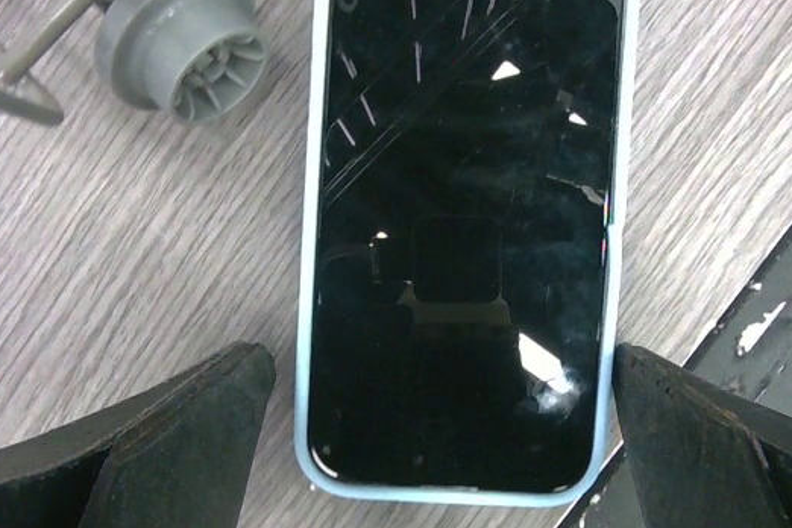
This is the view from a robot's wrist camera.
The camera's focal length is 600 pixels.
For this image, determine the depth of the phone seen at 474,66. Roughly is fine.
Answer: 140 millimeters
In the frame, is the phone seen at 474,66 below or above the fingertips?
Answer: above
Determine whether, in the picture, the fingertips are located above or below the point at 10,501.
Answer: above
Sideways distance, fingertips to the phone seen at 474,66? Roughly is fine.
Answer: right by 9 millimeters
